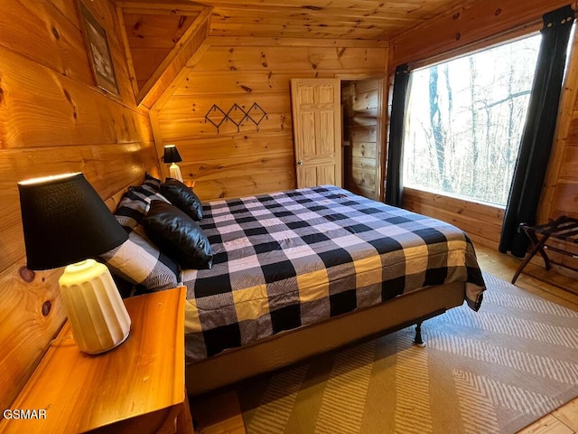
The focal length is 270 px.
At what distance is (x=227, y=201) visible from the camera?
280cm

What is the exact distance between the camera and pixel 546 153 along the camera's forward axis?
229 cm

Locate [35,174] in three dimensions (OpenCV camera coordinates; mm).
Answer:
(-834, -138, 878)

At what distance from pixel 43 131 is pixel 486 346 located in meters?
2.48

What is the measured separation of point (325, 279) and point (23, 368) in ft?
3.55

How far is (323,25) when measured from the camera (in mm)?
3240

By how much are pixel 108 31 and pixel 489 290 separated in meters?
3.68

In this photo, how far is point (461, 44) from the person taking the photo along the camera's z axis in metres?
2.87

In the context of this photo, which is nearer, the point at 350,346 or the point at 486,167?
the point at 350,346

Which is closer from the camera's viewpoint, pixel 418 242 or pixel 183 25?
pixel 418 242

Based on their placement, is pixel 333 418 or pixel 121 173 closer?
pixel 333 418

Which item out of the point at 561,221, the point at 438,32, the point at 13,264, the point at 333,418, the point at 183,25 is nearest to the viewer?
the point at 13,264

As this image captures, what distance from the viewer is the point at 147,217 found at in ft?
4.24

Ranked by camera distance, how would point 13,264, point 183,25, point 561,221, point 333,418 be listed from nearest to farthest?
point 13,264 → point 333,418 → point 561,221 → point 183,25

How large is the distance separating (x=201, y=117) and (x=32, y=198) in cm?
324

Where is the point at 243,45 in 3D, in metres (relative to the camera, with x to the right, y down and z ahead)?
(-0.58, -2.18, 3.39)

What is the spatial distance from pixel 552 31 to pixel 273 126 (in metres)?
2.87

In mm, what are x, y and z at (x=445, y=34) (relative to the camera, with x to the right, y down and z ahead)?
(1781, -2068, 3031)

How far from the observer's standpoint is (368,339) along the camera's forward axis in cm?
151

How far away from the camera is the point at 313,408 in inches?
54.5

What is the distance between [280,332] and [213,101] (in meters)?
3.16

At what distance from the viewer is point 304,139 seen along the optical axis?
3887mm

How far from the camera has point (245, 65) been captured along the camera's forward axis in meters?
3.46
